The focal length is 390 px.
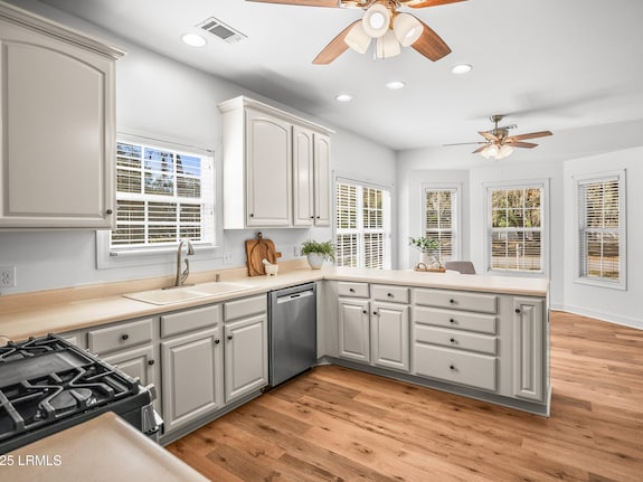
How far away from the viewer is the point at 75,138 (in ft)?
7.07

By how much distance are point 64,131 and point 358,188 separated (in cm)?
414

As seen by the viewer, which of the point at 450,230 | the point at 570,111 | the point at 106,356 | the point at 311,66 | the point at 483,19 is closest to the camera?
the point at 106,356

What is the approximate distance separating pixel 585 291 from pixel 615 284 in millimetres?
422

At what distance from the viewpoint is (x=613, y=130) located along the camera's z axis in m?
5.07

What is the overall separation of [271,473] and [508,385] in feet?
5.78

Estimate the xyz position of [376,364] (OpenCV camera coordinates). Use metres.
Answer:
(0.49, 1.09, 3.40)

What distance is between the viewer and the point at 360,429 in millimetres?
2527

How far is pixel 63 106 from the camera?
2108mm

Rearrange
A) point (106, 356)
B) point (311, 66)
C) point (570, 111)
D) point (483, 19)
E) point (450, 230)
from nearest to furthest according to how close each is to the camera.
point (106, 356) → point (483, 19) → point (311, 66) → point (570, 111) → point (450, 230)

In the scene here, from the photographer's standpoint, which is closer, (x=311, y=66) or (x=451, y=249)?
(x=311, y=66)

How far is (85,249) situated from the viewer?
255 centimetres

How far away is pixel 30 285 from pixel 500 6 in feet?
10.8

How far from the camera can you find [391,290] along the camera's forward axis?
10.7ft

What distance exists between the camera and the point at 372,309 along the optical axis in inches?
134

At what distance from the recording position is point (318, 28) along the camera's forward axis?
2668mm

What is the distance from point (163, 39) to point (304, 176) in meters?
1.67

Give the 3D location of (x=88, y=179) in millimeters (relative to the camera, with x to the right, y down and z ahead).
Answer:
(-1312, -347, 2221)

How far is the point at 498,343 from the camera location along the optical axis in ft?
9.19

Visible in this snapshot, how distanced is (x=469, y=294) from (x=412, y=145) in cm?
409

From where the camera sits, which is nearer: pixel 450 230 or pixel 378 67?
pixel 378 67

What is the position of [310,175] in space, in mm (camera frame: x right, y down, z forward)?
(-112, -679, 3993)
